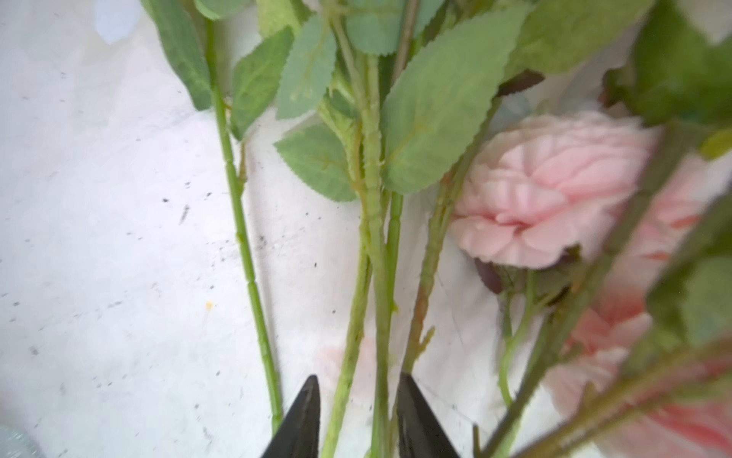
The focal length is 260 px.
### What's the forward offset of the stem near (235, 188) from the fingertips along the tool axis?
2.5 in or so.

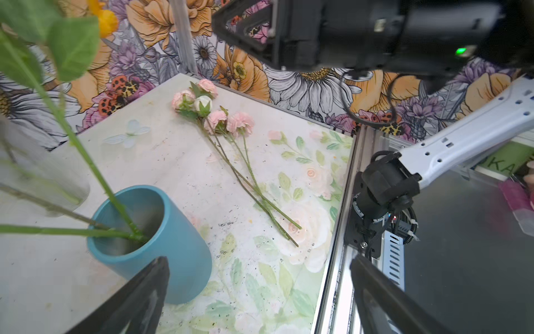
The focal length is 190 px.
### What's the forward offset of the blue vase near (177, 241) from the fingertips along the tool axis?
3.1 in or so.

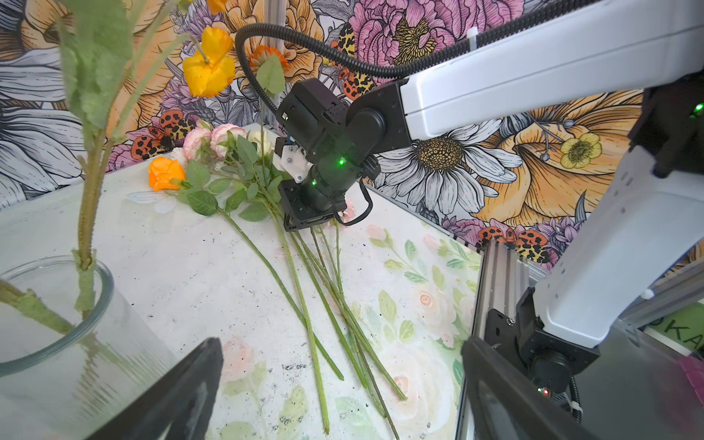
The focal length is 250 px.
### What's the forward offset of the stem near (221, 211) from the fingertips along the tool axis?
13.9 in or so.

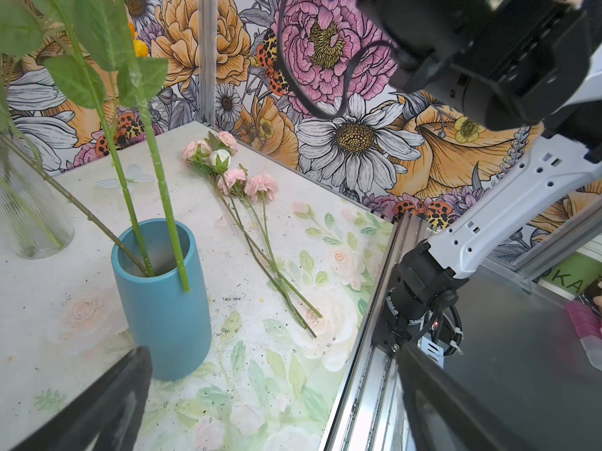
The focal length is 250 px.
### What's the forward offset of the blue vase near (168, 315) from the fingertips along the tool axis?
4.7 in or so.

